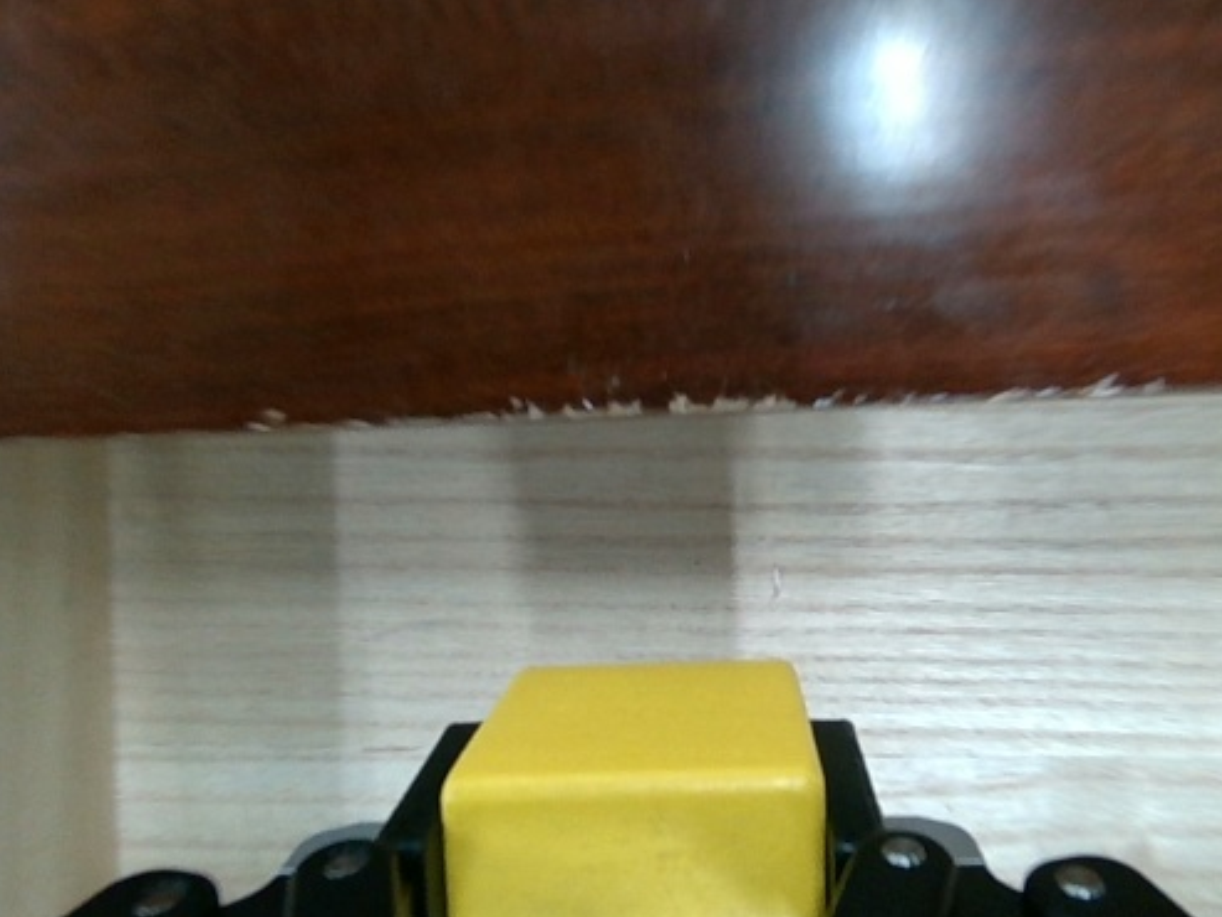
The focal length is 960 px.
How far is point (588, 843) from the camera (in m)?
0.12
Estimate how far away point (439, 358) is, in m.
0.16
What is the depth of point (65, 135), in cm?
17.0
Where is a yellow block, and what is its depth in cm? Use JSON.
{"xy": [638, 833], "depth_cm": 12.2}
